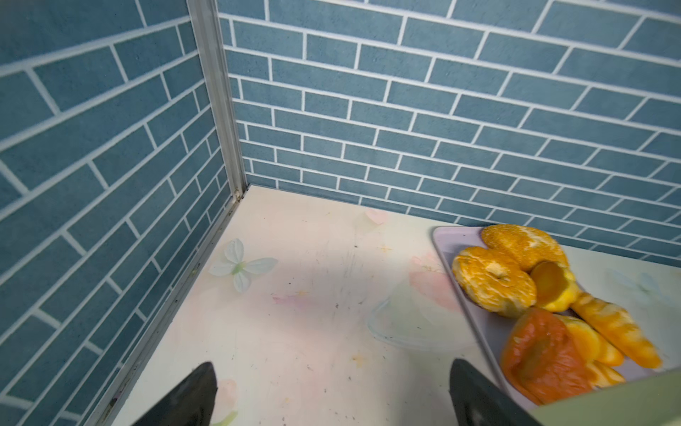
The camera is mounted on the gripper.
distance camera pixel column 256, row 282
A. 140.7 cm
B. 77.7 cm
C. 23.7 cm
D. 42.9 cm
D.
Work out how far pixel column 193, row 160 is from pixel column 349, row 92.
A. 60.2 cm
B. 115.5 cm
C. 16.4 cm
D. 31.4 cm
D.
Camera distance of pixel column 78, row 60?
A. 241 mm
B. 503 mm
A.
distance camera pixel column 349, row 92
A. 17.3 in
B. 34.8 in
A.
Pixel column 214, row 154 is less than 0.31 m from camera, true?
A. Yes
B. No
B.
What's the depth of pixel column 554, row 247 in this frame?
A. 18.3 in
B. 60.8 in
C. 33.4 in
A.
